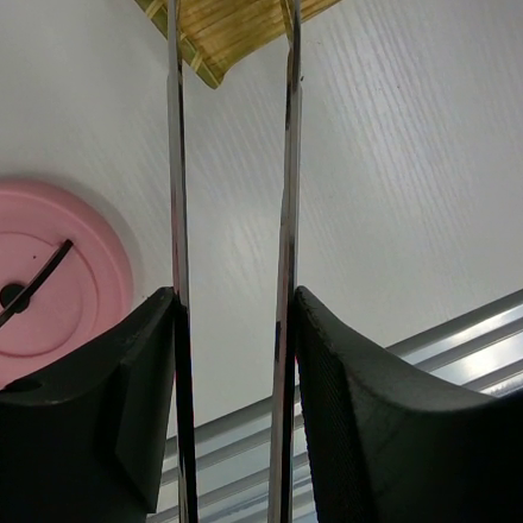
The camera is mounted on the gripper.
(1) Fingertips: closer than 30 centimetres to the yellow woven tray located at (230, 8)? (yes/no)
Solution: yes
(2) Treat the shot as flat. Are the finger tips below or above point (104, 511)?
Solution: above
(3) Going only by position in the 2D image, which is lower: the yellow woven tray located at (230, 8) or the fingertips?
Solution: the fingertips
